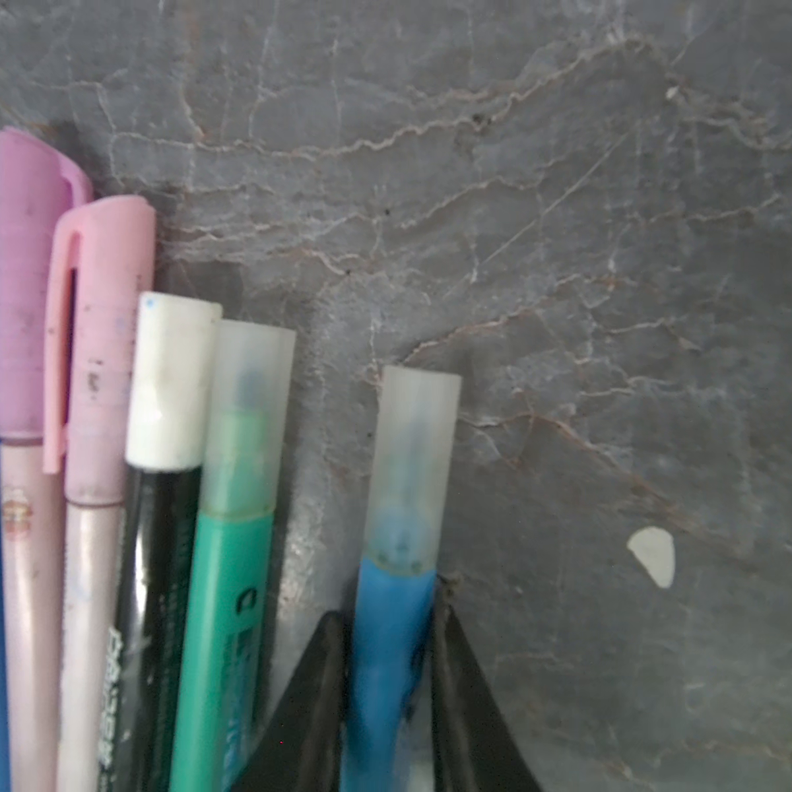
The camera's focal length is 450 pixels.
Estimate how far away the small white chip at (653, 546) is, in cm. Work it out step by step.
Real size ≈ 1.1 cm
Edge pixels: (640, 529), (675, 575)
Apparent size = √((675 − 640)² + (575 − 529)²) = 58 px
Depth = focal length × real size ÷ apparent size = 450 × 1.1 ÷ 58 = 8.5 cm
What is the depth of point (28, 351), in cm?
8.9
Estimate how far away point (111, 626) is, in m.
0.091
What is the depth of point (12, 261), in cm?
8.9
